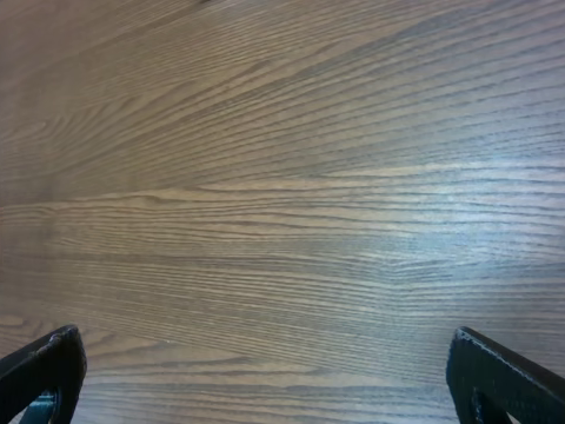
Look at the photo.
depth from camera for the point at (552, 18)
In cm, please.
27.1 cm.
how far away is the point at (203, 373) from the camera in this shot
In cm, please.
36.9 cm.
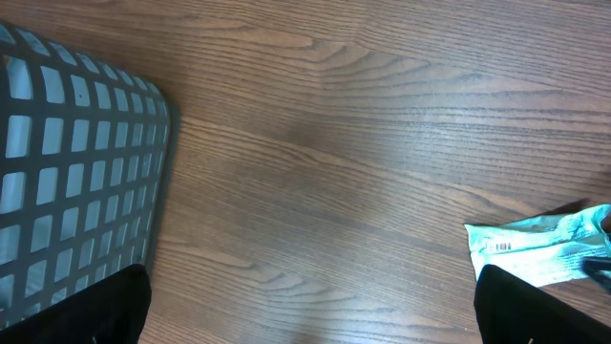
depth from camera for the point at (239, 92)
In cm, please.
37.9 cm.
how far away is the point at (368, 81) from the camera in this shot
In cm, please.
34.9 cm.
